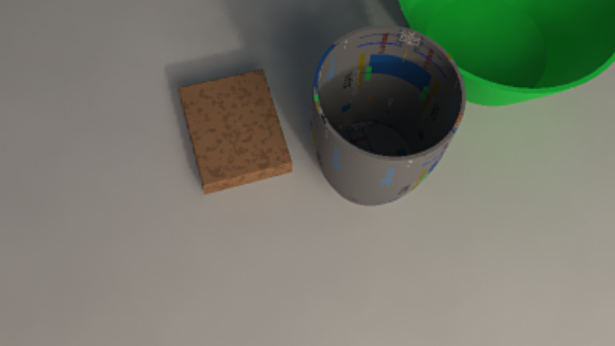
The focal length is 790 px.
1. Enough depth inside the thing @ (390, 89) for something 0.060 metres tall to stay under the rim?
yes
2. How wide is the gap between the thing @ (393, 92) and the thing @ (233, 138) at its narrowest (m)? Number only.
0.015
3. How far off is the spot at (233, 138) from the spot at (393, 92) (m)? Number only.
0.098
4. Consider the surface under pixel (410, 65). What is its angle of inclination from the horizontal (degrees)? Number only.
88
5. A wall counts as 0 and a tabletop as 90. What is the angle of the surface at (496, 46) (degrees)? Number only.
90
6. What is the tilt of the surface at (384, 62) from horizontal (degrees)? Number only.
87
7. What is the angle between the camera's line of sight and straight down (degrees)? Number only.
23
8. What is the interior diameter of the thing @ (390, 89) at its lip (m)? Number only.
0.073
